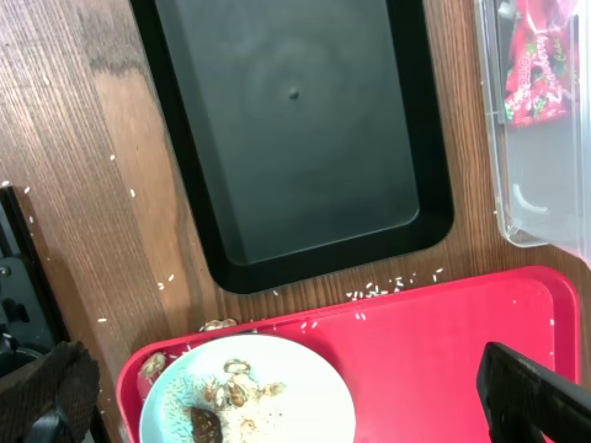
The red tray at (x=400, y=340) stays put; if you carried the black tray at (x=293, y=79) there, would you move it right or left across the image? Format: JSON
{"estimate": "right"}

If the robot picked up the red tray at (x=400, y=340) and carried it over to the black tray at (x=293, y=79), would it move up or down in the image? Format: JSON
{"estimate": "up"}

